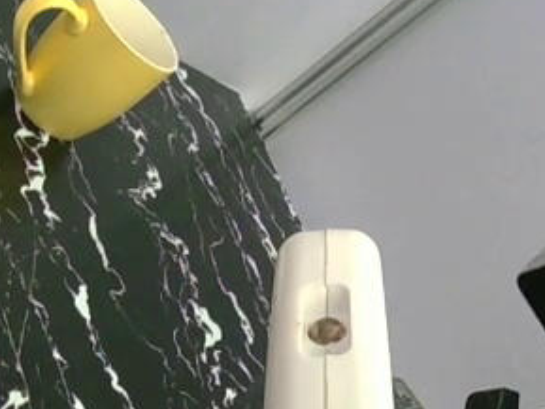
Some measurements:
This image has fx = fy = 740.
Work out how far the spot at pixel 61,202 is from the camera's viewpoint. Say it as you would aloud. Five hundred forty-two millimetres
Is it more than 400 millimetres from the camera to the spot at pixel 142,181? Yes
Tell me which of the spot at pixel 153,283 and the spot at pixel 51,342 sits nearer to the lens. The spot at pixel 51,342
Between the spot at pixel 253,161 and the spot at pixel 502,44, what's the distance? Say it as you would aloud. Three hundred seventeen millimetres
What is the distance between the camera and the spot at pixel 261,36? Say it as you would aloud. Eight hundred ninety-three millimetres
